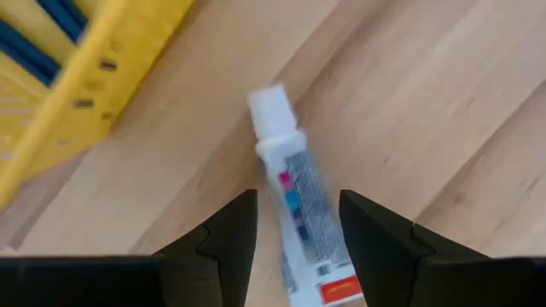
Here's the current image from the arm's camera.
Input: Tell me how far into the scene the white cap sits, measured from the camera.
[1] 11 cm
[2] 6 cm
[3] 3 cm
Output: [1]
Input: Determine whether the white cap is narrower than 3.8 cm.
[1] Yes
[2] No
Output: [1]
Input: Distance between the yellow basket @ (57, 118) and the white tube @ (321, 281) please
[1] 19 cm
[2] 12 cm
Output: [2]
